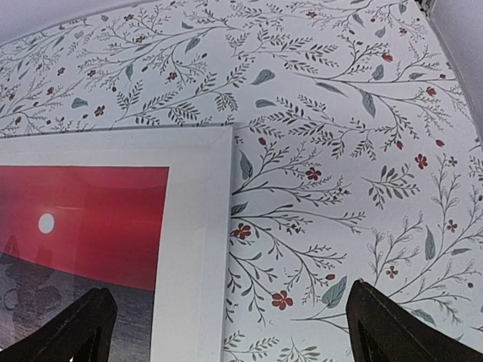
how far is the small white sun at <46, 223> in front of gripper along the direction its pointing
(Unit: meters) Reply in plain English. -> I'd say 0.176 m.
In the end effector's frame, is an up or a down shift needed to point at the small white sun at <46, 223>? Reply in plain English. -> You'd move down.
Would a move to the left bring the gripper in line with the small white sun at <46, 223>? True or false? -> true
